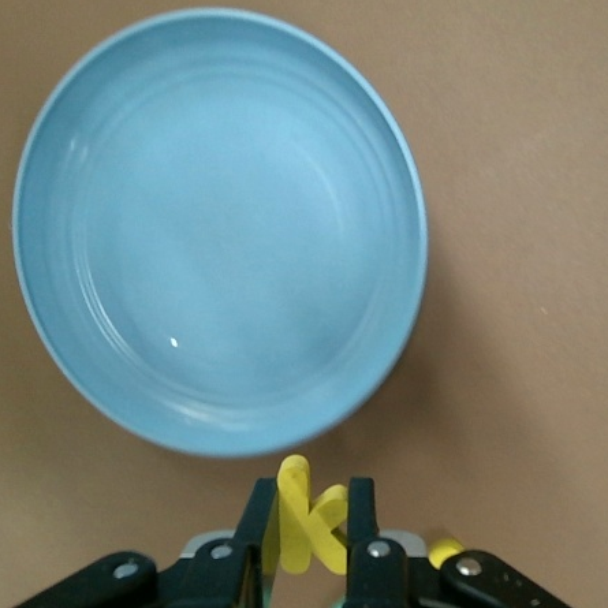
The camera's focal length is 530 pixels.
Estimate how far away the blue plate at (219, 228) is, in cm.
23.3
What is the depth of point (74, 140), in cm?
25.2
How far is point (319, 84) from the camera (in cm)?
23.2
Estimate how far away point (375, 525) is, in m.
0.13
